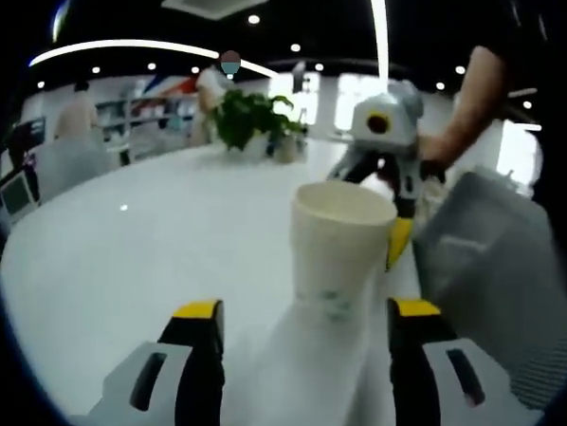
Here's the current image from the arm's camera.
[request] Is the point at (x=346, y=332) at less than 3 inches from the camera? (Y/N)
[reply] N
[request] need distance the point at (x=270, y=156) to the point at (x=236, y=124)
In inches, please.
[reply] 9
[request] Kindly provide the distance between the point at (x=346, y=332) and the point at (x=333, y=112). In inches, please.
[reply] 209
[request] Is distance camera to the point at (x=270, y=156) smaller than 60 inches? (Y/N)
[reply] Y
[request] Not the pixel distance, the real one: how far is the point at (x=321, y=111) from the point at (x=414, y=133)? In inches, please.
[reply] 206
[request] What's the depth to the point at (x=414, y=133)? In inches, please.
[reply] 7
[request] Range to the point at (x=146, y=108)? In inches, please.
[reply] 140
[request] The point at (x=333, y=112) is how far from the camera? In inches, please.
[reply] 180
